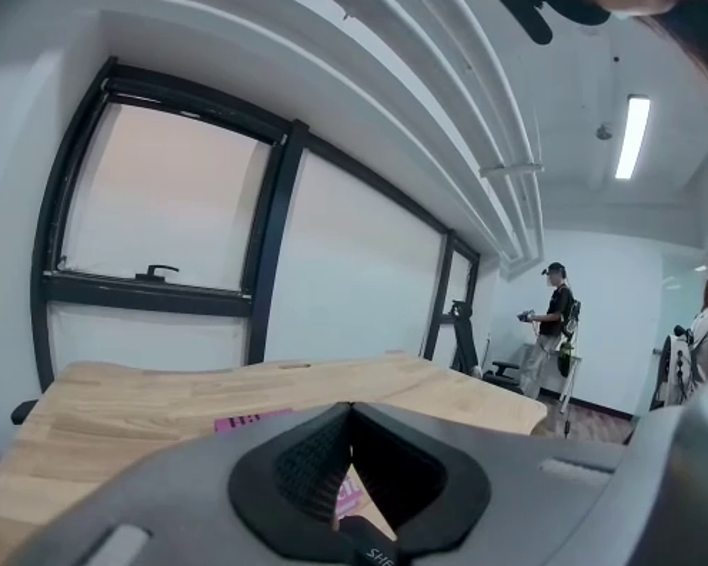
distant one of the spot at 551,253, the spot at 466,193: The spot at 551,253
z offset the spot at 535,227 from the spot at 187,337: 1.12 m
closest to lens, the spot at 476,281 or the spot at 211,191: The spot at 211,191
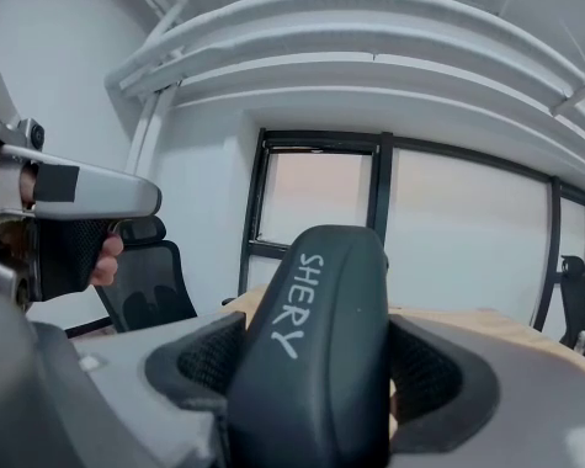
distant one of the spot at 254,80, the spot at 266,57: The spot at 254,80
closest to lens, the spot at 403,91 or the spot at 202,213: The spot at 403,91
